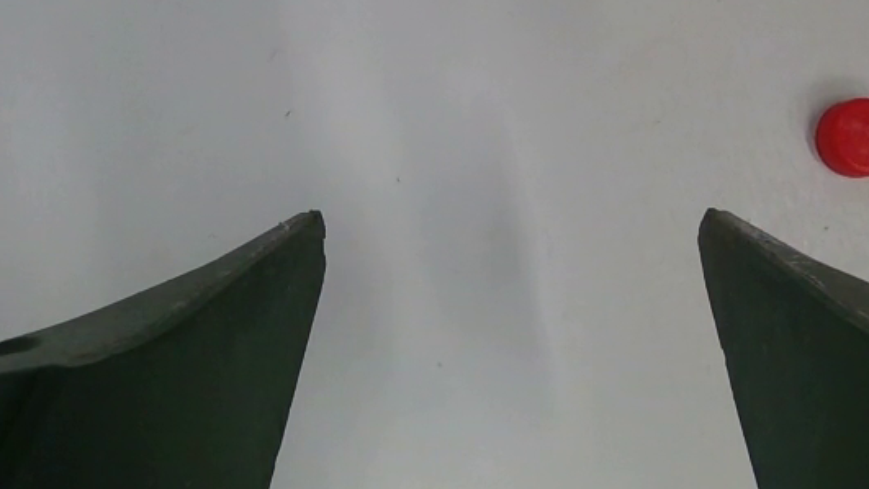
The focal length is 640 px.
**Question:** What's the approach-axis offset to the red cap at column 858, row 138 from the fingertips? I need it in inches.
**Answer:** About 3.2 in.

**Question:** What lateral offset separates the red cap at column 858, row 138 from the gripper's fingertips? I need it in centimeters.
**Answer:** 13.5 cm right.

